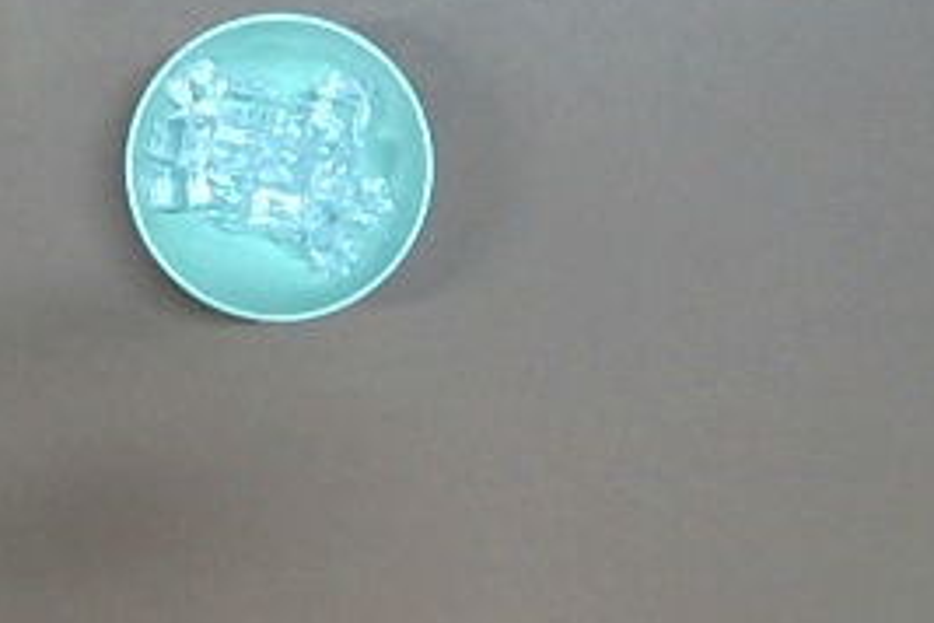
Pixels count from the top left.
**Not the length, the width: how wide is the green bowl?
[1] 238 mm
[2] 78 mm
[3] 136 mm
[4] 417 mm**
3

